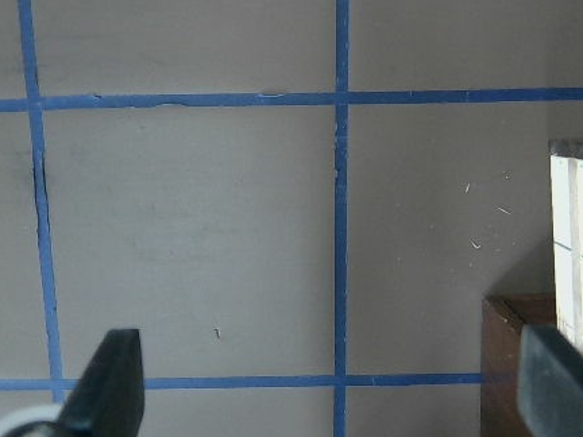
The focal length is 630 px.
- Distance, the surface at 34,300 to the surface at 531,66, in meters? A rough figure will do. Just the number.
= 0.44
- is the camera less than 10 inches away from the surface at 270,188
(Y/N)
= N
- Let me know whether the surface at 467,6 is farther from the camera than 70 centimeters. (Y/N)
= N
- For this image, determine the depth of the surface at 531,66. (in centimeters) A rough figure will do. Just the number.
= 48
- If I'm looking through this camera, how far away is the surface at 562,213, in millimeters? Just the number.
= 385
